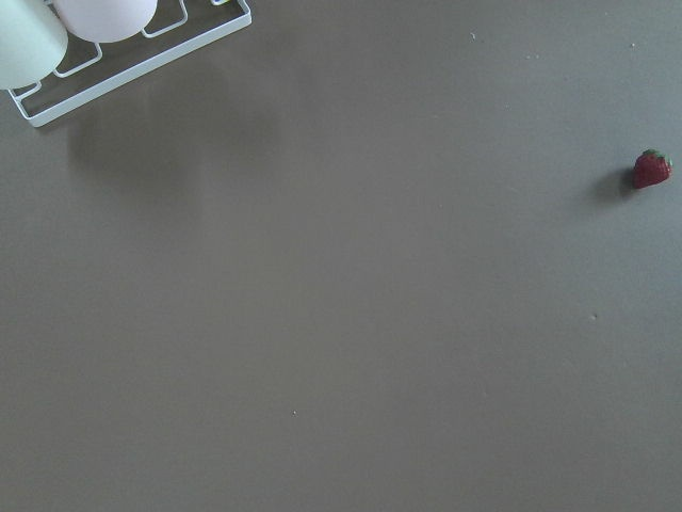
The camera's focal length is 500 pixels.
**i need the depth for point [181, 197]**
17.5 inches

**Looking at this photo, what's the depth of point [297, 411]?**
16.0 inches

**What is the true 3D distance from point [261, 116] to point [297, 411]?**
10.6 inches

